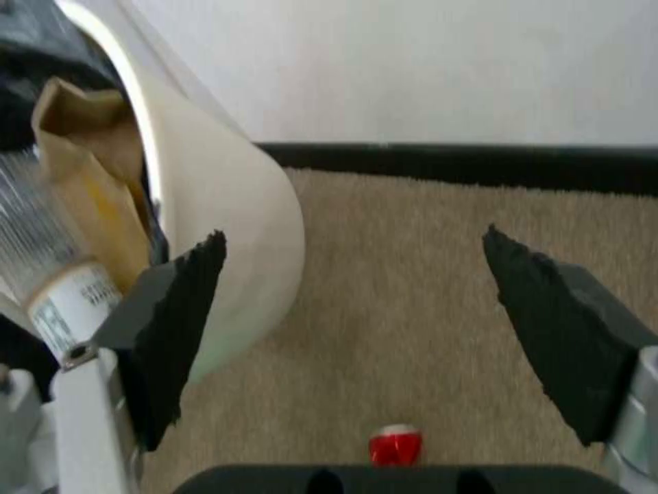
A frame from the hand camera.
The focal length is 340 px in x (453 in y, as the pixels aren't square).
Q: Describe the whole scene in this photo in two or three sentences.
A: A robot gripper with dark, worn finger pads looks down at a brownish-grey carpet beside a pale wall with a black baseboard. On the left is a white bin with a black liner, holding crumpled brown paper and a clear plastic container with a white label. A small red object with a pale top is on the floor near the bottom of the view.
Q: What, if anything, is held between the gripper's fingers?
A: The gripper's fingers are open and hold nothing between them.
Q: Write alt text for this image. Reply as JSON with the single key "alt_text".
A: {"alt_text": "Gripper's view of a carpeted floor with a white trash bin on the left and a small red object near the bottom edge."}
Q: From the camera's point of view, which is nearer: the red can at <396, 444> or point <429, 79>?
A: The red can at <396, 444>.
